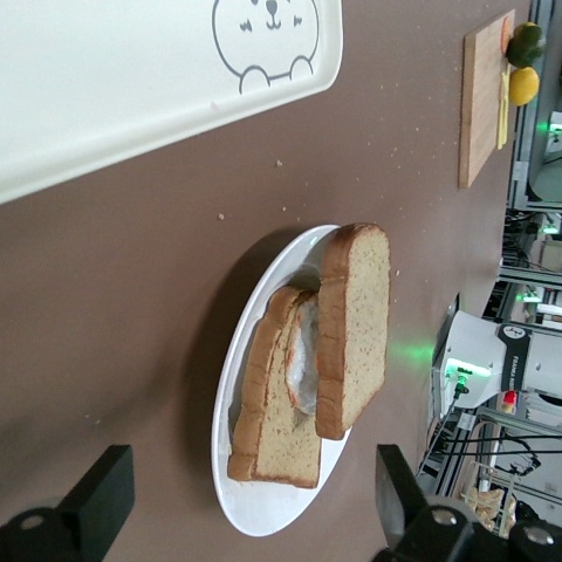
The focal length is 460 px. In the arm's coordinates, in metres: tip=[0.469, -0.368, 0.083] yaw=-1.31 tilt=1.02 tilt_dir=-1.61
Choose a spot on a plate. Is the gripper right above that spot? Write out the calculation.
Plate: pixel (260, 508)
Going straight down, the gripper lands at: (105, 391)
Offset right in the picture ≈ 0.092 m
Offset up in the picture ≈ -0.141 m
Picture right, in the arm's axes = (cos(yaw), sin(yaw)) = (cos(-1.31), sin(-1.31)) = (0.258, -0.966)
Picture up, in the arm's axes = (-sin(yaw), cos(yaw)) = (0.966, 0.258)
Move = offset right × picture right + offset up × picture up = 0.092 × (0.258, -0.966) + (-0.141) × (0.966, 0.258) = (-0.112, -0.125) m
Goal = tip + move = (0.469, -0.368) + (-0.112, -0.125) = (0.357, -0.493) m
Length of the move = √((-0.112)² + (-0.125)²) = 0.168 m
Lined up (within 0.02 m)? 0.168 ≥ 0.02, so no
